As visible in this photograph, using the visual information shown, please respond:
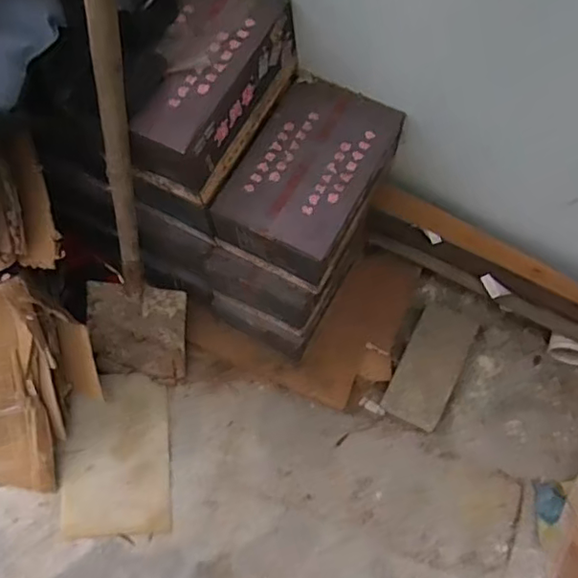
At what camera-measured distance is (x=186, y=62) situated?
815 millimetres

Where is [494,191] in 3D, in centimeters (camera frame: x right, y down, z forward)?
(35.6, -16.8, 102.2)

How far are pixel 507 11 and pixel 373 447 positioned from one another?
0.793 meters

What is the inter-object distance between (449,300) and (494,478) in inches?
14.93

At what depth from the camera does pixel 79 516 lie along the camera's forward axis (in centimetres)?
113.3

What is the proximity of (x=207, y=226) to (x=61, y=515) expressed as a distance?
65.3 cm

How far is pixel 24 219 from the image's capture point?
2.961 feet

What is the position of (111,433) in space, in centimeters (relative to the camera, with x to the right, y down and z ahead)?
(-35.7, 29.0, 118.5)

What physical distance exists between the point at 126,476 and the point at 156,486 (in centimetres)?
6.3

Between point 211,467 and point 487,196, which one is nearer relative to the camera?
point 487,196

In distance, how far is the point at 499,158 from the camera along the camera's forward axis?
37.76 inches

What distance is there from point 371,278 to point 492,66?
0.447 metres

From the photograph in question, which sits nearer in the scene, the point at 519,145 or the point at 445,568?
the point at 519,145

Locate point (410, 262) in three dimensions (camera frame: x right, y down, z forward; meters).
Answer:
(0.264, -0.057, 1.287)

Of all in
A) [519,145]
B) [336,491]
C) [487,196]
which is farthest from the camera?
[336,491]

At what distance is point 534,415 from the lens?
4.015 feet

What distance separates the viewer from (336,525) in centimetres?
111.9

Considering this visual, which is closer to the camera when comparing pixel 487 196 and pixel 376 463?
pixel 487 196

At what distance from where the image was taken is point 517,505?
1152 millimetres

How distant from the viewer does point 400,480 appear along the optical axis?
114.8 cm

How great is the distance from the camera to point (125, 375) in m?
1.207

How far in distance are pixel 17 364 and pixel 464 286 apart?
890mm

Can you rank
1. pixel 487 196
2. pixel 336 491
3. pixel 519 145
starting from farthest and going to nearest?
pixel 336 491
pixel 487 196
pixel 519 145
